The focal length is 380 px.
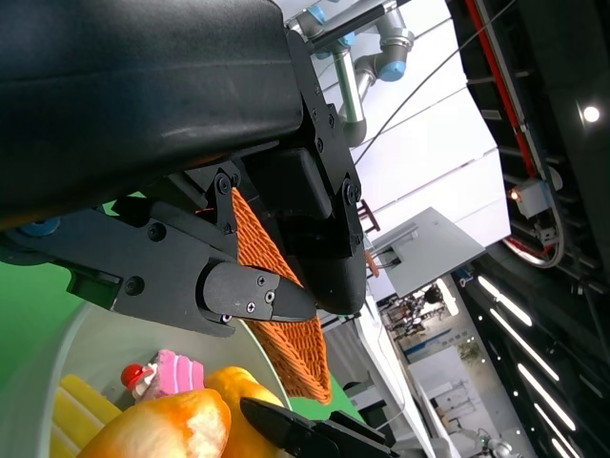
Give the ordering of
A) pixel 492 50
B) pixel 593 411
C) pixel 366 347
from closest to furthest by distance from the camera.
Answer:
pixel 366 347
pixel 492 50
pixel 593 411

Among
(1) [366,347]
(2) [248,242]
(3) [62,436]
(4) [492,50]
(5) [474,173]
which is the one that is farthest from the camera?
(4) [492,50]

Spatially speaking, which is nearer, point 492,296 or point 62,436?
point 62,436

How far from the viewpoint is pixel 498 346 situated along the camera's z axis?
18.820ft

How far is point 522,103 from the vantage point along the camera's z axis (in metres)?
4.003

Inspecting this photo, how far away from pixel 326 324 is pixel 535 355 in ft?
18.703

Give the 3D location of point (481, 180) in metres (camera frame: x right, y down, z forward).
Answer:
(0.943, -0.273, 2.051)

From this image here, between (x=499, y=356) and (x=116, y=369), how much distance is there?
258.88 inches

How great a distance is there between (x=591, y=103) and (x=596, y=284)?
2.517 metres

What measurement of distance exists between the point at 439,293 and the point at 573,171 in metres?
2.292

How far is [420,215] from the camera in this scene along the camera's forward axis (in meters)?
1.684

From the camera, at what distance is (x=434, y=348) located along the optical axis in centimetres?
573.1

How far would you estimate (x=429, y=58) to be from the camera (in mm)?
1697

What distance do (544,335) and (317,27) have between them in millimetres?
5887

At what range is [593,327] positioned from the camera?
4702mm

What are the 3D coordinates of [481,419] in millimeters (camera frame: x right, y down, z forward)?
(2594, 2879, 5603)

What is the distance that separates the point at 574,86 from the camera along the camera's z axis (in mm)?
3319

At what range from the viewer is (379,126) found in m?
1.828

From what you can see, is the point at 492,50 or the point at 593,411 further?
the point at 593,411

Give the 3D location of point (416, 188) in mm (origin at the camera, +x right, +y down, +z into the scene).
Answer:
(569, -225, 2007)

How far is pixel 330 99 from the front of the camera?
1.726 m

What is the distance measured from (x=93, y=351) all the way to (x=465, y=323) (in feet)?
19.902

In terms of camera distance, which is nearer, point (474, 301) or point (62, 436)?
point (62, 436)
